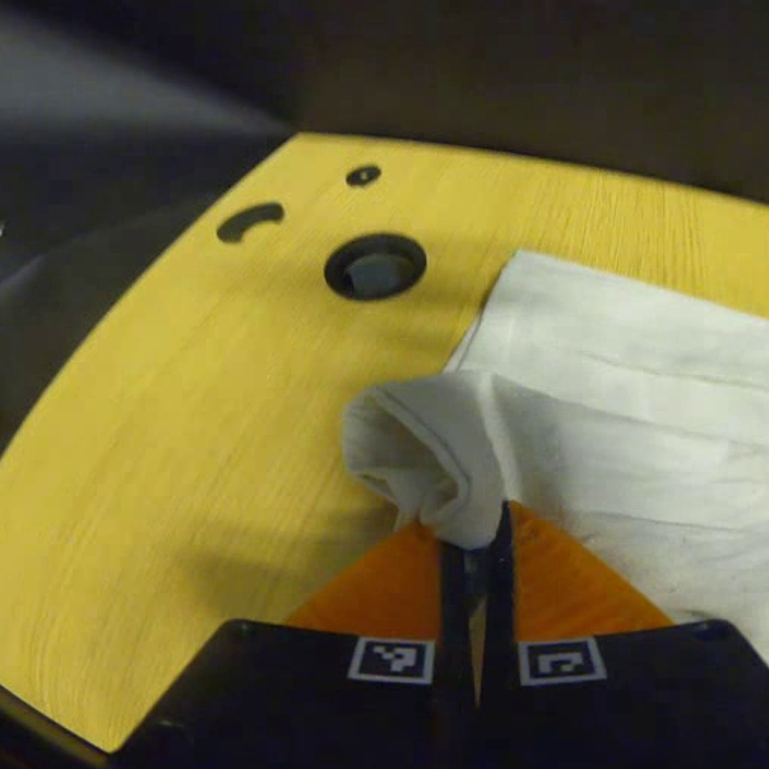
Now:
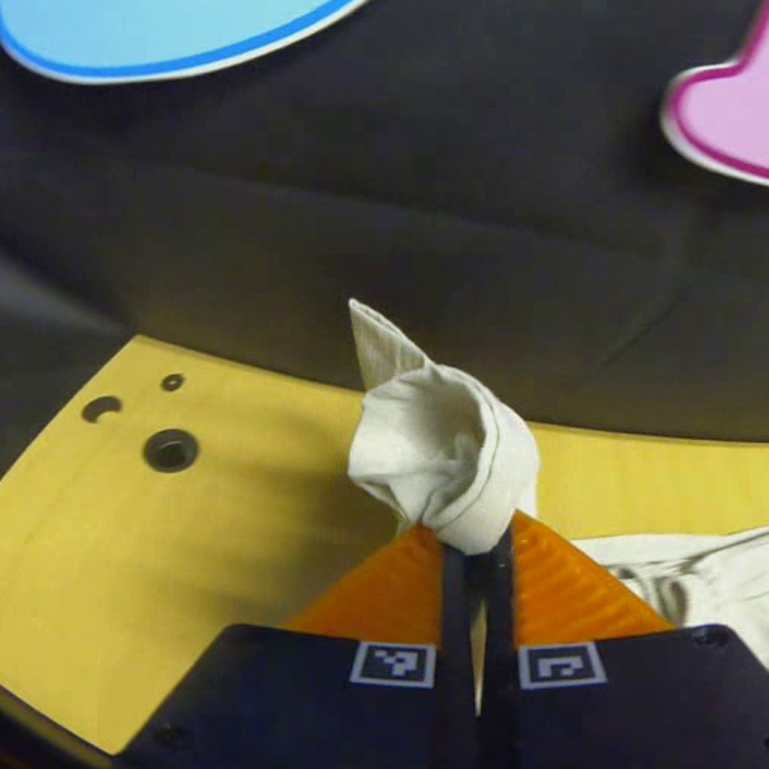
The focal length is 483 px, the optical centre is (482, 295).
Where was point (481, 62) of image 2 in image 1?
out of view
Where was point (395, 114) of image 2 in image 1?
out of view
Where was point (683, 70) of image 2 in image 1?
out of view
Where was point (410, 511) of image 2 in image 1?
on the gripper
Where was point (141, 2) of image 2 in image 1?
out of view
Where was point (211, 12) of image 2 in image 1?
out of view
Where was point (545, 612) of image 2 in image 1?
on the gripper
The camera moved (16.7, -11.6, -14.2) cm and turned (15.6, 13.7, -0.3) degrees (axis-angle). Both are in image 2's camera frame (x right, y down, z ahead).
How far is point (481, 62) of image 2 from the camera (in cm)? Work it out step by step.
Match in image 1: out of view, so can't triangulate
Estimated depth ≈ 18.1 cm
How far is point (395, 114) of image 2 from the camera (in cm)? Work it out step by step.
Match in image 1: out of view, so can't triangulate
Estimated depth ≈ 20.2 cm
